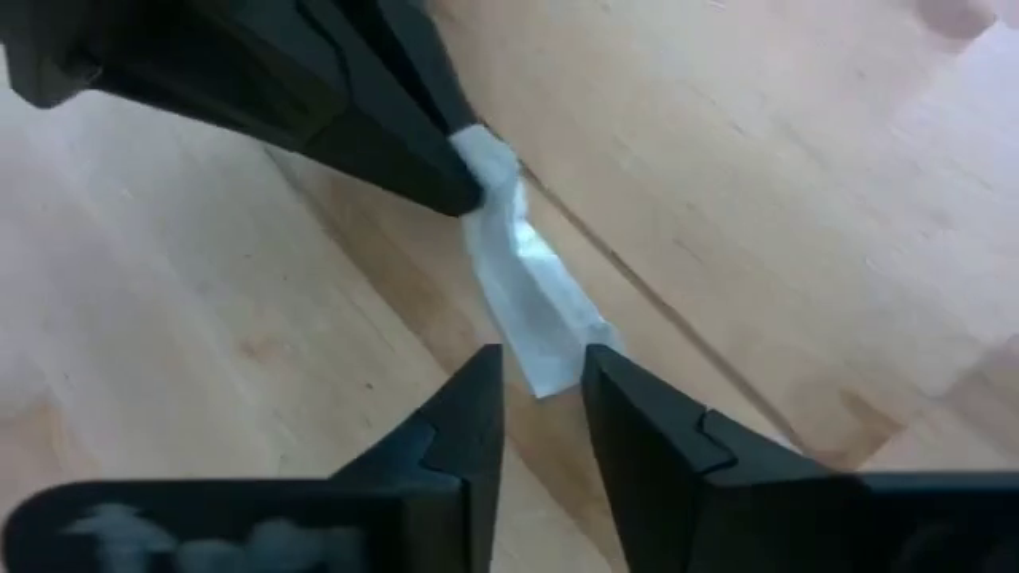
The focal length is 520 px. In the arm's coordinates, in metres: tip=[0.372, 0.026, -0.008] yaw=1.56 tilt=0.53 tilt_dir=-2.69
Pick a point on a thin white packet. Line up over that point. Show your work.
Thin white packet: pixel (550, 320)
Spot straight below the gripper: (559, 372)
Gap right in the image: about -0.002 m
Gap up in the image: about 0.011 m
Image right, in the arm's axes = (cos(yaw), sin(yaw)) = (cos(1.56), sin(1.56)) = (0.011, 1.000)
Image up, in the arm's axes = (-sin(yaw), cos(yaw)) = (-1.000, 0.011)
Move = gap right * image right + gap up * image up = -0.002 * (0.011, 1.000) + 0.011 * (-1.000, 0.011) = (-0.011, -0.002) m
Goal = tip + move = (0.372, 0.026) + (-0.011, -0.002) = (0.361, 0.024) m
Distance to move = sqrt((-0.011)^2 + (-0.002)^2) = 0.011 m
Already lined up (within 0.02 m)? 0.011 < 0.02, so yes
